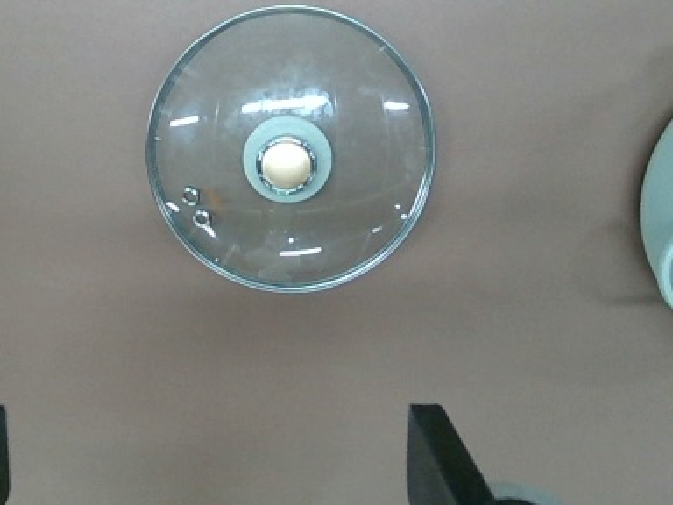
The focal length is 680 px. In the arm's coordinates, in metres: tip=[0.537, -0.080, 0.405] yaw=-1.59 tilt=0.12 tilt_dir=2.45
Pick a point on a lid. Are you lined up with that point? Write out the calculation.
Lid: at (291, 148)
Where the gripper would land: (275, 155)
Gap right in the picture ≈ 0.013 m
Gap up in the picture ≈ 0.006 m
Picture right, in the arm's axes = (cos(yaw), sin(yaw)) = (cos(-1.59), sin(-1.59)) = (-0.019, -1.000)
Picture up, in the arm's axes = (-sin(yaw), cos(yaw)) = (1.000, -0.019)
Move = gap right × picture right + gap up × picture up = 0.013 × (-0.019, -1.000) + 0.006 × (1.000, -0.019) = (0.006, -0.013) m
New position = tip + move = (0.537, -0.080) + (0.006, -0.013) = (0.543, -0.093) m
Distance to move = √(0.006² + (-0.013)²) = 0.014 m
Lined up (within 0.02 m)? 0.014 < 0.02, so yes
